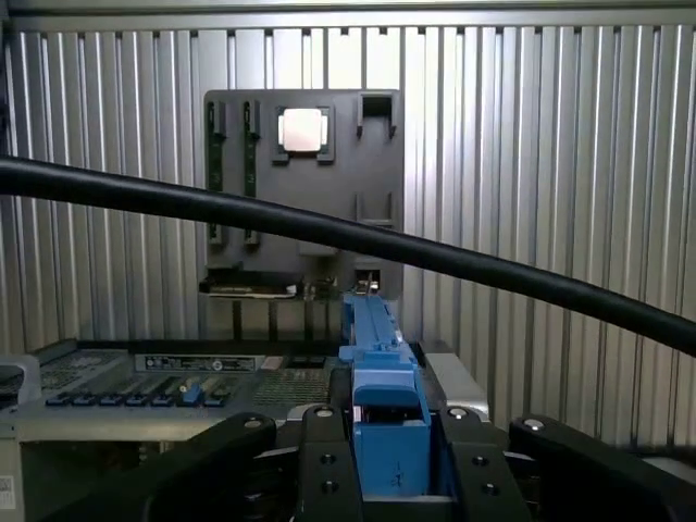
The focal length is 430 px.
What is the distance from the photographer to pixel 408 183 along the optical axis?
1.493ft

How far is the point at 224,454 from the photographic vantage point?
91 millimetres

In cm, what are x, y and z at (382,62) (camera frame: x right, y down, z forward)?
(3.6, -21.2, 44.5)

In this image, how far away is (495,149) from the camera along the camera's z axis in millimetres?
453

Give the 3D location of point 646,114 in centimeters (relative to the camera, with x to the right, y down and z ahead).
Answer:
(31.6, -16.0, 44.7)

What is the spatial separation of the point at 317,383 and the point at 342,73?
0.313m

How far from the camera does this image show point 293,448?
103mm

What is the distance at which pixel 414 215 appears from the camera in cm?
45.8

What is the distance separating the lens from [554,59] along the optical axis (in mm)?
442

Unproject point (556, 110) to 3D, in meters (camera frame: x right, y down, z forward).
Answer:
(0.221, -0.164, 0.449)

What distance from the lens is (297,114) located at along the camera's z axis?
428 mm

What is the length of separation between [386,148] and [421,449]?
1.237 ft

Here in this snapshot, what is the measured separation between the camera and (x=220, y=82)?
448 millimetres

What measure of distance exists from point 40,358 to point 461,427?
0.457 meters

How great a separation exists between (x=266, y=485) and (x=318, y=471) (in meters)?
0.026

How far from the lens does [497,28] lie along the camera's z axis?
44.3 cm

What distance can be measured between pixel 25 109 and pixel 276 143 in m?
0.278

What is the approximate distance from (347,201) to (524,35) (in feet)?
0.830
